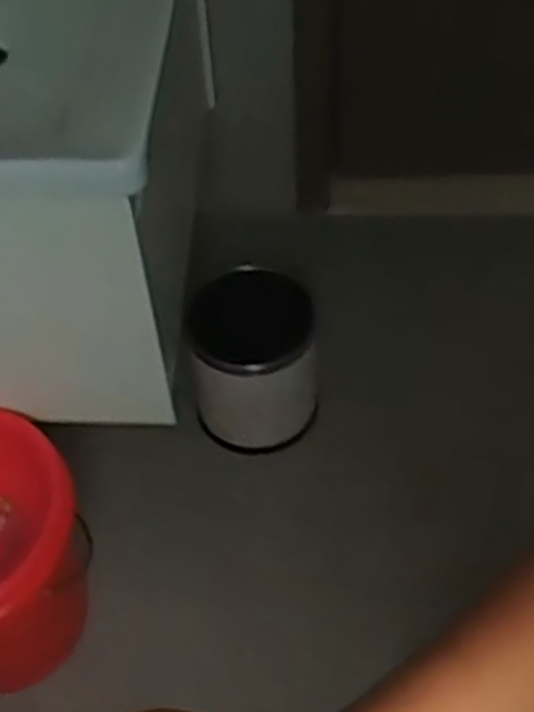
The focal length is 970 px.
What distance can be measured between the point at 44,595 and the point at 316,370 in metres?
0.663

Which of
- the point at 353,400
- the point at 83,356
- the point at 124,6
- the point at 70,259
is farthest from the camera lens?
the point at 353,400

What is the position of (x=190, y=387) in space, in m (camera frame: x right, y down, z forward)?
(-0.136, 0.055, 1.697)

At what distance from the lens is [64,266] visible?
116.3cm

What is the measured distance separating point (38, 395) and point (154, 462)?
354mm

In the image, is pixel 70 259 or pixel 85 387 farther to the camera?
pixel 85 387

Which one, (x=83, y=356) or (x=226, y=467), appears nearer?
(x=83, y=356)

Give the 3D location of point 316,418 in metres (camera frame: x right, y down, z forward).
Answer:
(0.092, 0.117, 1.801)

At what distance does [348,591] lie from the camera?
1651 mm

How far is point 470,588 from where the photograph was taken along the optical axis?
1.671 m

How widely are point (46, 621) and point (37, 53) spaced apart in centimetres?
99.3

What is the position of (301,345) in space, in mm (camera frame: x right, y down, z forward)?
(62, -19, 1733)

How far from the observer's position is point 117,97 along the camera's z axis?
178.8 centimetres

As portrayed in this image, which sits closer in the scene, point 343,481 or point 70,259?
point 70,259

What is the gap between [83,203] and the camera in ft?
3.507

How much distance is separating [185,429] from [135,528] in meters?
0.225

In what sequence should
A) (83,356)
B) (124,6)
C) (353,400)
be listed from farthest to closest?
(353,400) → (124,6) → (83,356)

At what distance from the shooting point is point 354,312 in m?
1.760

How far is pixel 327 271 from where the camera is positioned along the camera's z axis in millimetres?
1771

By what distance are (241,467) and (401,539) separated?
0.326 meters

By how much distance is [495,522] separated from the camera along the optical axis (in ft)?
5.955

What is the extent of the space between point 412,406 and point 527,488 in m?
0.272

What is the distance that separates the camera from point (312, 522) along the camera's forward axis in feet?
5.840
